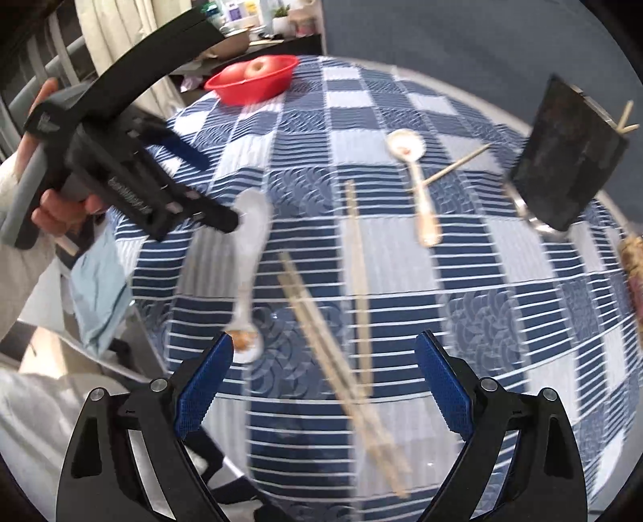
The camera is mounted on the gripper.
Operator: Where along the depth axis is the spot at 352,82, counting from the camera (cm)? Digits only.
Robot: 37.4
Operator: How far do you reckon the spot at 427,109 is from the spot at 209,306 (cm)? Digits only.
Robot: 41.2
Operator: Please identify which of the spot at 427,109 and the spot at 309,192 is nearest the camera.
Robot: spot at 309,192
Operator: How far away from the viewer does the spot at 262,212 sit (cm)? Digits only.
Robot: 20.4
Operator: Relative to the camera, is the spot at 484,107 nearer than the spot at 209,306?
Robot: no
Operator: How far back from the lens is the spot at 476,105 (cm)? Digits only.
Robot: 33.8
